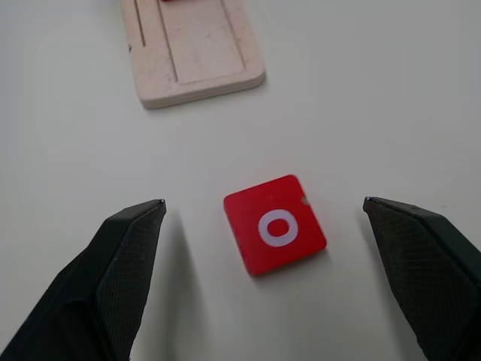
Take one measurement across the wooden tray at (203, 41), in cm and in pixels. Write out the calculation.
True span ~ 6.1 cm
Endpoints: (131, 55), (252, 32)
Span in the image = sqrt((252 - 131)**2 + (55 - 32)**2) = 123 px
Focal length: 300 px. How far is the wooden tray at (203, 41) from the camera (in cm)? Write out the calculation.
Distance = focal length * true span / span in the image = 300 * 6.1 / 123 = 14.9 cm
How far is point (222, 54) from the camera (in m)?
0.14
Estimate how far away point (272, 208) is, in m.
0.11
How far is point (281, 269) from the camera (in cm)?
11.1
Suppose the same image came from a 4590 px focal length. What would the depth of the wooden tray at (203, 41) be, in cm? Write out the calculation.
Distance = focal length * true span / span in the image = 4590 * 6.1 / 123 = 227.6 cm
